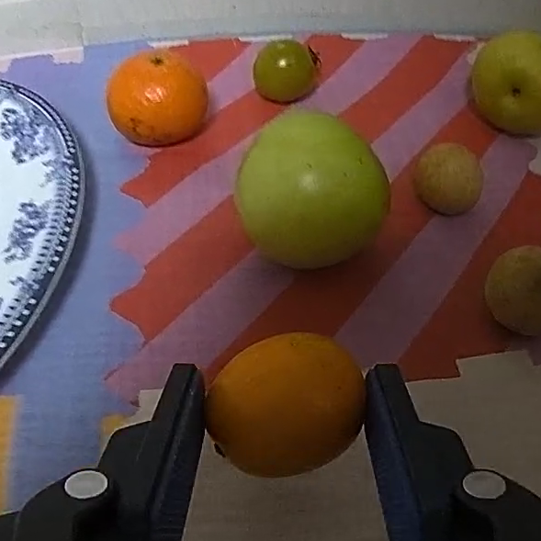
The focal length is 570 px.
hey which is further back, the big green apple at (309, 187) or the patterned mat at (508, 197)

The patterned mat.

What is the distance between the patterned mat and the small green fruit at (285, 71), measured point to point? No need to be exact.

Roughly 111 millimetres.

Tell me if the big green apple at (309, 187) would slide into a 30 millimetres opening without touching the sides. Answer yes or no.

No.

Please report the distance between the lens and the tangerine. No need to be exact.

Roughly 215 millimetres.

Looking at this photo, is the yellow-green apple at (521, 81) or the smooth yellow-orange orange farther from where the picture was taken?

The yellow-green apple.

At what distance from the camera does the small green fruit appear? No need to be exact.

Roughly 244 millimetres.

